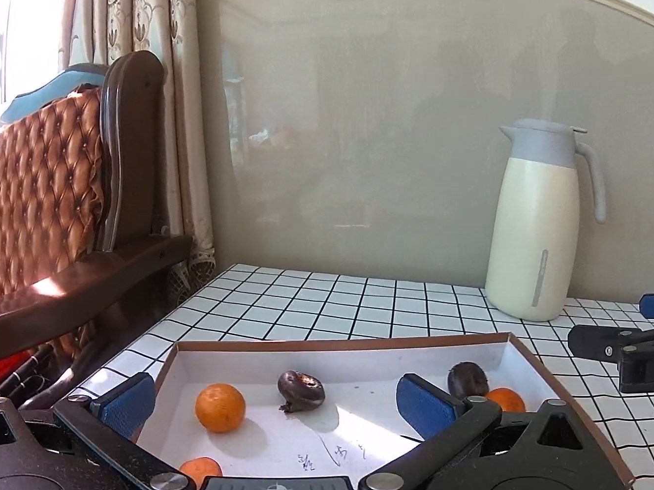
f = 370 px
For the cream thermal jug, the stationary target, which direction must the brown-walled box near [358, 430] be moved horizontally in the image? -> right
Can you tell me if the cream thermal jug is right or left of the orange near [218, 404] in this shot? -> right
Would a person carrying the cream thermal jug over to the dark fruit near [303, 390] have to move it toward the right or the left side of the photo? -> left
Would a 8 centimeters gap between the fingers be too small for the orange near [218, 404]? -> nope
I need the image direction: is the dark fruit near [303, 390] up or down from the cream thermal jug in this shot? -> down
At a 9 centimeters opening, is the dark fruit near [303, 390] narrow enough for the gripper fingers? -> yep
